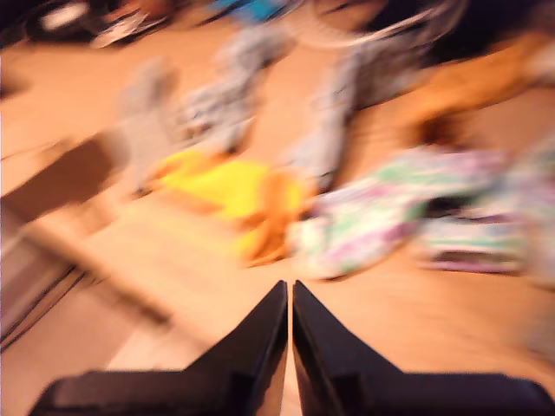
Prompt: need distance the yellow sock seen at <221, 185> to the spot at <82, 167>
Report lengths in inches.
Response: ~8.4 inches

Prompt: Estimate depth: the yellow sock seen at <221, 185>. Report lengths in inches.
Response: 14.9 inches.

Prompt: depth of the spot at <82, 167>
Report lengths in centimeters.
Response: I'd estimate 48.1 centimeters.

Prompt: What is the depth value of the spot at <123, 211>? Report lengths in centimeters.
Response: It's 42.3 centimeters away.

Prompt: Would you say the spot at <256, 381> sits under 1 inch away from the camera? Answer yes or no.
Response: no

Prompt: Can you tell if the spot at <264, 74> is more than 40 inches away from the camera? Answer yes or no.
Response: no

